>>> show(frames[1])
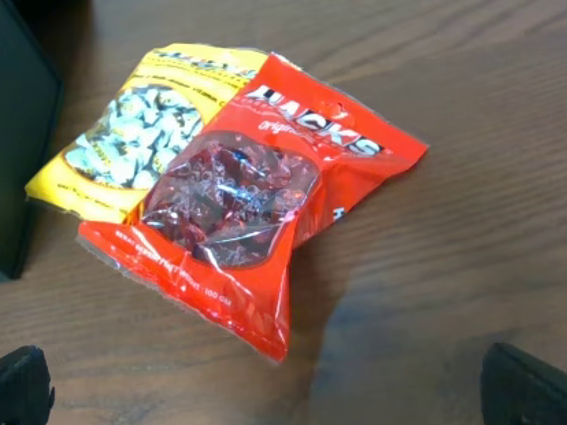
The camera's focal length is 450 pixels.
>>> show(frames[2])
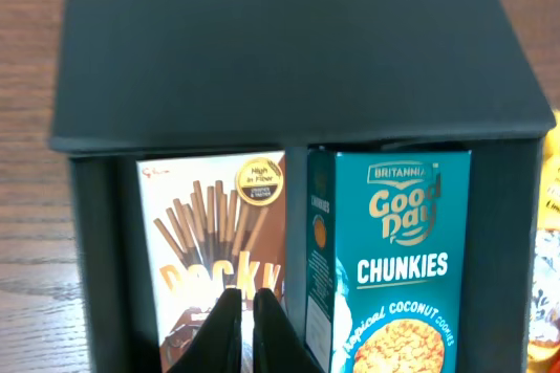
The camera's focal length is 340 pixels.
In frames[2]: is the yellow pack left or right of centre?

Right

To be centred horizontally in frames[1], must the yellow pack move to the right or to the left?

Right

